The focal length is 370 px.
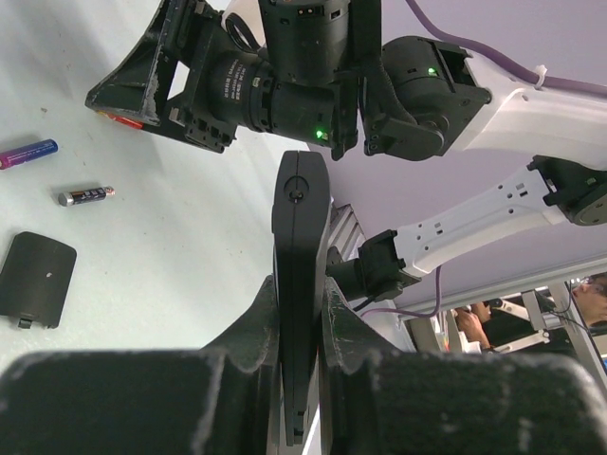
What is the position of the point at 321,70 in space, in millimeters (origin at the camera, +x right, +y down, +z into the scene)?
(9, -100, 232)

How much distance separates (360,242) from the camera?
84.2 centimetres

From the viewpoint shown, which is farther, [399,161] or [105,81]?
[399,161]

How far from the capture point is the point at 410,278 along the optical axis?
51.1cm

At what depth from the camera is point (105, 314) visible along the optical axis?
0.27 metres

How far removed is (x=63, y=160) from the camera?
28.1cm

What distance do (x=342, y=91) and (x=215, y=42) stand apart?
0.10 metres

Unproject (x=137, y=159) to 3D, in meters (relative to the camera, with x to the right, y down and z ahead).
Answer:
(-0.160, -0.067, 0.348)

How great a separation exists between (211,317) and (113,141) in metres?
0.19

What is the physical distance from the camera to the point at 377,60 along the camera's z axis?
23.9 centimetres

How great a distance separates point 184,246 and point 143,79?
15.7cm

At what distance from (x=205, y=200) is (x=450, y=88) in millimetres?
277

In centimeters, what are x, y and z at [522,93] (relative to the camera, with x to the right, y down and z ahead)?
(16.4, -10.5, 28.0)

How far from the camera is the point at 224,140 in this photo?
33.2 cm

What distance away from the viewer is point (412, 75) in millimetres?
253

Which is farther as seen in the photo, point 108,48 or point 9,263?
point 108,48

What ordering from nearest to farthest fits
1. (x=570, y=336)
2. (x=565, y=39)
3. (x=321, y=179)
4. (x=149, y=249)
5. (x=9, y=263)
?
(x=321, y=179)
(x=9, y=263)
(x=149, y=249)
(x=565, y=39)
(x=570, y=336)

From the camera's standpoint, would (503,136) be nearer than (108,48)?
Yes

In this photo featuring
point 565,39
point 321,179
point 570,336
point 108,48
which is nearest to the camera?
point 321,179

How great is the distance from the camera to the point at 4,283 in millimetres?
217

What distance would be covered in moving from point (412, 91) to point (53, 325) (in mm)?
277

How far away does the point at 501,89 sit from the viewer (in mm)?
271

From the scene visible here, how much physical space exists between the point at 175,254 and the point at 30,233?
12.7cm
